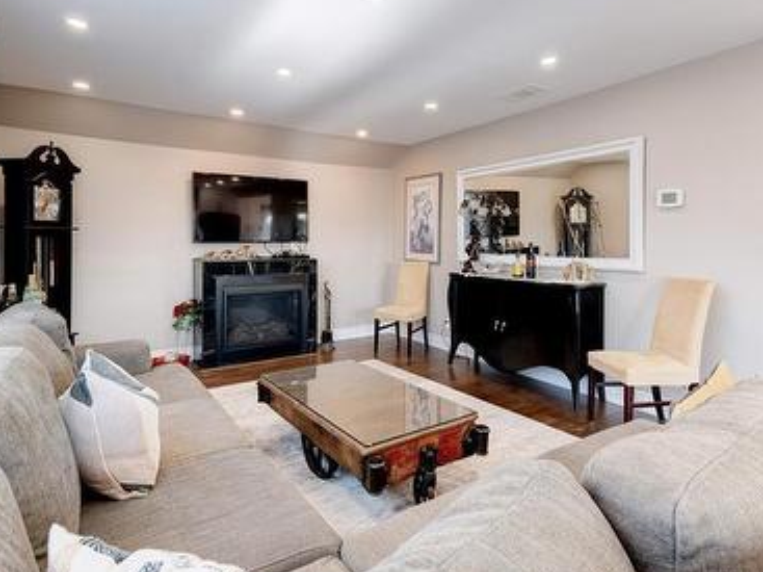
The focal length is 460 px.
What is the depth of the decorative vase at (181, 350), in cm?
480.5
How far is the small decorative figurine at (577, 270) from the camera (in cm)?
381.1
